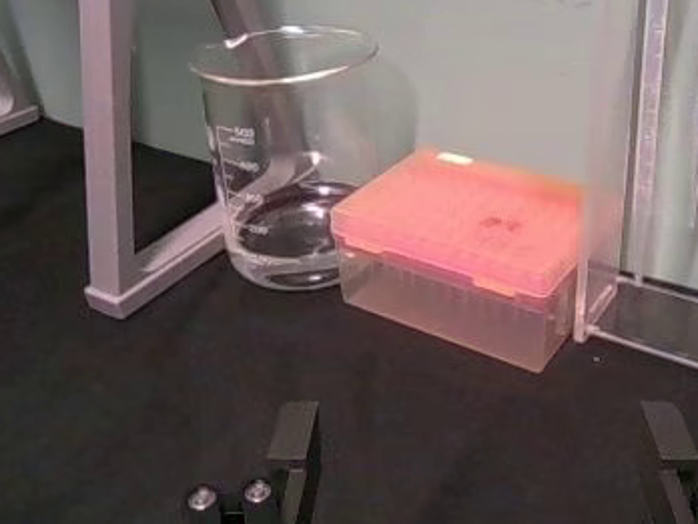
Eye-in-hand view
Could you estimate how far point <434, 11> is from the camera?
The camera is 0.401 meters from point <434, 11>.
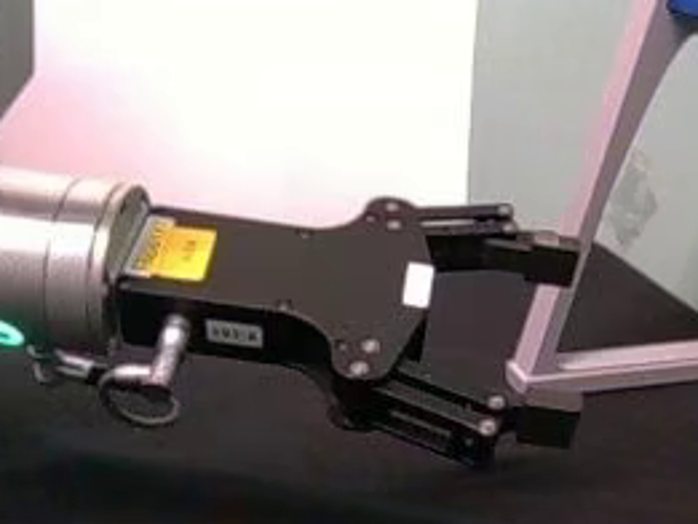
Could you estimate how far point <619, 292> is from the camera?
The camera is 0.709 meters from point <619, 292>.
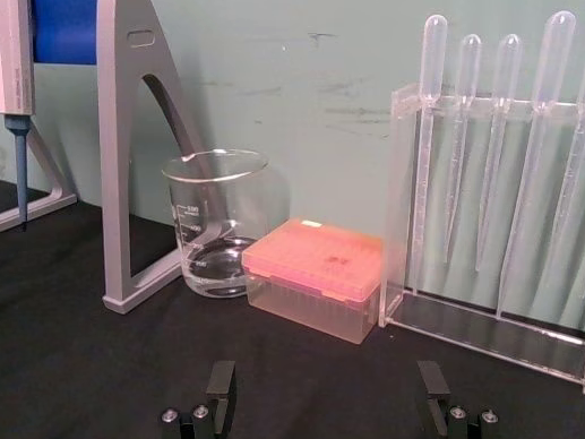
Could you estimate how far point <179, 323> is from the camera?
The camera is 0.379 meters from point <179, 323>.
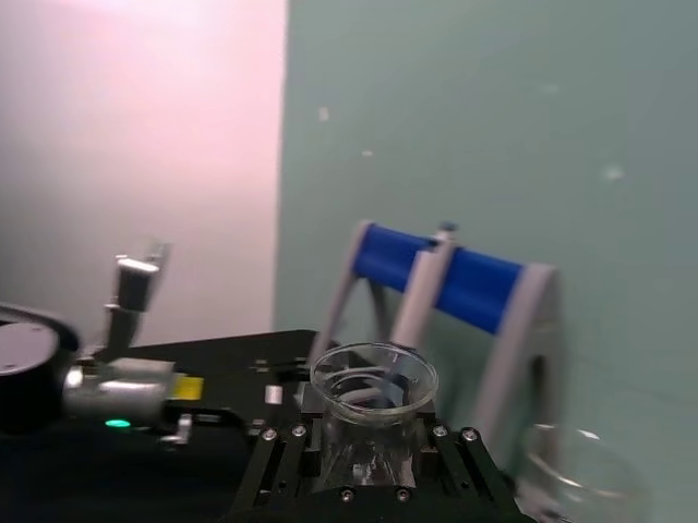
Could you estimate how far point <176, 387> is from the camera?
The camera is 0.376 meters from point <176, 387>.
